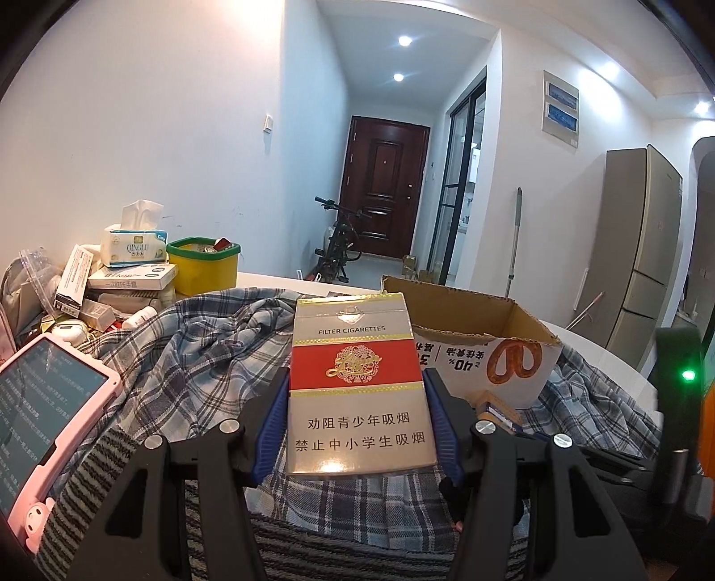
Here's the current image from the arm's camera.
Query: The surface at (x=397, y=201) — depth in m?
Result: 3.94 m.
Query: I'd like to know which is nearer the camera: the surface at (x=354, y=83) or the surface at (x=408, y=231).
Result: The surface at (x=354, y=83).
Query: Along the viewing direction, how far away is the surface at (x=275, y=406) in m?
Result: 0.09 m.
Query: Compute the depth of the surface at (x=498, y=275) in camera coordinates. Give it in m.
Result: 1.55 m.
Query: please estimate depth for the surface at (x=575, y=293)
Give it in m.
Result: 1.54 m.
Query: Could you estimate how far the surface at (x=220, y=221) is from the camera in m?
Result: 0.98 m.
